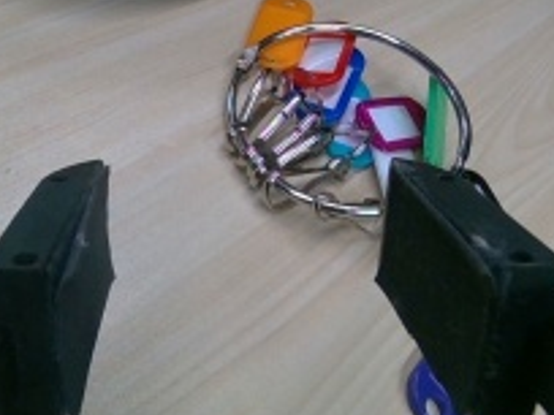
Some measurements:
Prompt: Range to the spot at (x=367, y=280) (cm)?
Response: I'd say 19.6 centimetres.

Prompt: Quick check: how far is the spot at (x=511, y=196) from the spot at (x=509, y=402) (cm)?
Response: Somewhere around 18.3 centimetres.

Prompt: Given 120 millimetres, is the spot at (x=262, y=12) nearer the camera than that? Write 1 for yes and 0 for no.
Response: 0

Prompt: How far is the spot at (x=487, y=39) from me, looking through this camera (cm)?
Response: It's 30.7 centimetres away.

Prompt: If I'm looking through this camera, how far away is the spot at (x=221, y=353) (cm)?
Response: Approximately 16.1 centimetres.

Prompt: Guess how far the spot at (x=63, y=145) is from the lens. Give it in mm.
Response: 168 millimetres from the camera.

